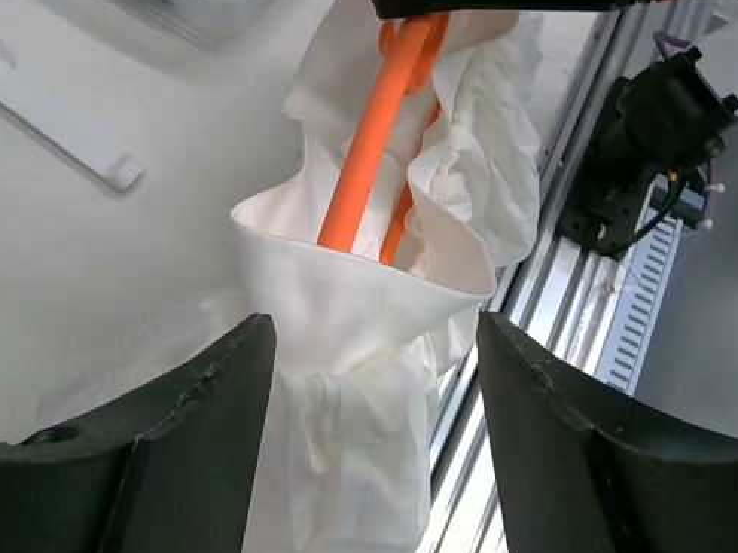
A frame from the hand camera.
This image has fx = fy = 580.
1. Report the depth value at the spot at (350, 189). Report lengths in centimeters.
17.4
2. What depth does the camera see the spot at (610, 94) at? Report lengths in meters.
0.589
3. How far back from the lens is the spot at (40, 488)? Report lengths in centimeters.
5.0
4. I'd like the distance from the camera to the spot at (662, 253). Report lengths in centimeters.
54.7
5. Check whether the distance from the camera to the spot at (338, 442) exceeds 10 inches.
No
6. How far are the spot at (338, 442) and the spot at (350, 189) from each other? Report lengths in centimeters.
7.9
